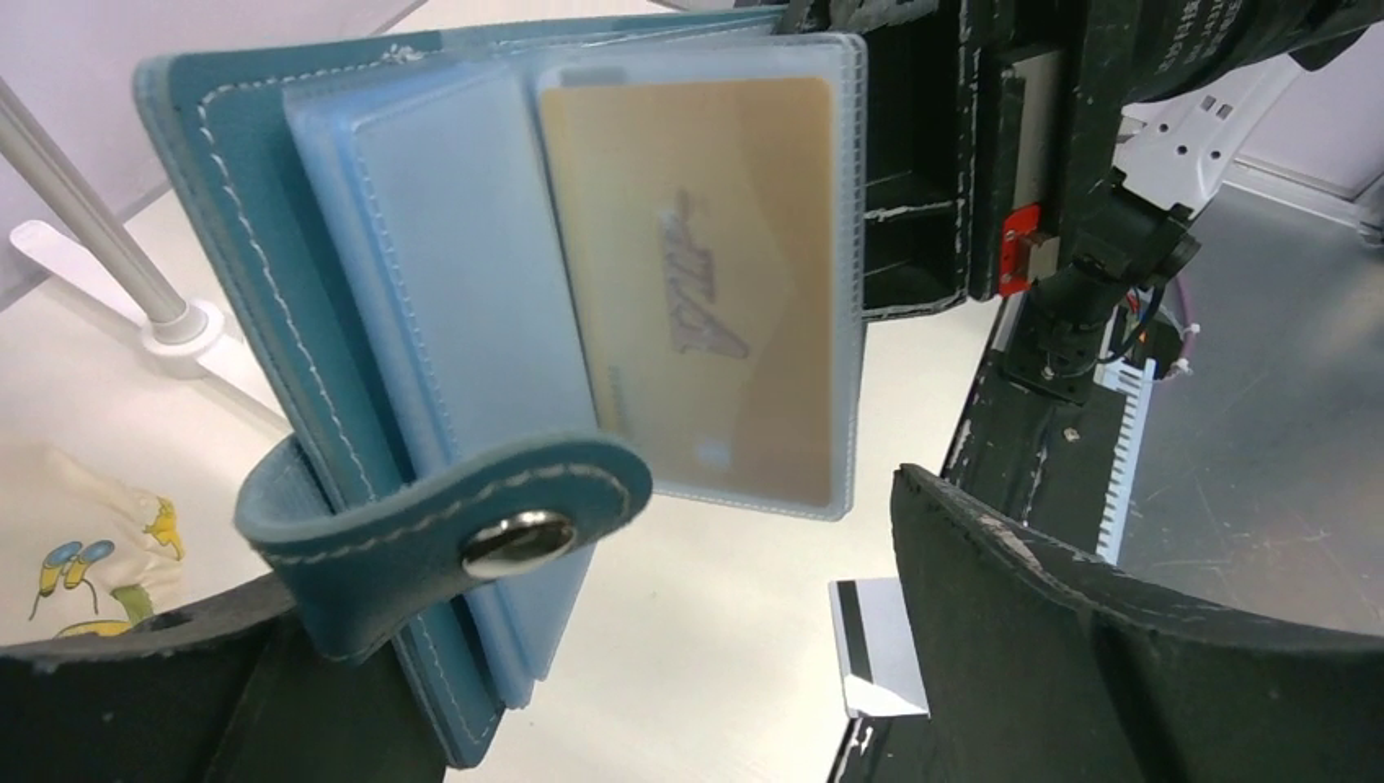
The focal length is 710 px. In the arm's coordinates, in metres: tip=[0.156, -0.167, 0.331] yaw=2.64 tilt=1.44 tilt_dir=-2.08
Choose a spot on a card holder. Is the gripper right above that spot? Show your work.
Card holder: at (328, 294)
Spot straight below the gripper: (693, 488)
Gap right in the image ≈ -0.044 m
Gap up in the image ≈ -0.009 m (measured parallel to the ground, though from here the point appears above the landing spot)
Image right, in the arm's axes = (cos(yaw), sin(yaw)) = (cos(2.64), sin(2.64)) = (-0.877, 0.481)
Image up, in the arm's axes = (-sin(yaw), cos(yaw)) = (-0.481, -0.877)
Move = gap right × image right + gap up × image up = -0.044 × (-0.877, 0.481) + (-0.009) × (-0.481, -0.877) = (0.043, -0.013) m
New position = tip + move = (0.156, -0.167) + (0.043, -0.013) = (0.199, -0.180) m
Length of the move = √(0.043² + (-0.013)²) = 0.045 m
Lined up (within 0.02 m)? 0.045 ≥ 0.02, so no
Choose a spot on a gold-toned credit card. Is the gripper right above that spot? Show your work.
Gold-toned credit card: at (710, 278)
Spot straight below the gripper: (693, 488)
Gap right in the image ≈ 0.002 m
Gap up in the image ≈ 0.021 m
Image right, in the arm's axes = (cos(yaw), sin(yaw)) = (cos(2.64), sin(2.64)) = (-0.877, 0.481)
Image up, in the arm's axes = (-sin(yaw), cos(yaw)) = (-0.481, -0.877)
Move = gap right × image right + gap up × image up = 0.002 × (-0.877, 0.481) + 0.021 × (-0.481, -0.877) = (-0.012, -0.017) m
New position = tip + move = (0.156, -0.167) + (-0.012, -0.017) = (0.144, -0.184) m
Length of the move = √((-0.012)² + (-0.017)²) = 0.021 m
Lined up (within 0.02 m)? 0.021 ≥ 0.02, so no
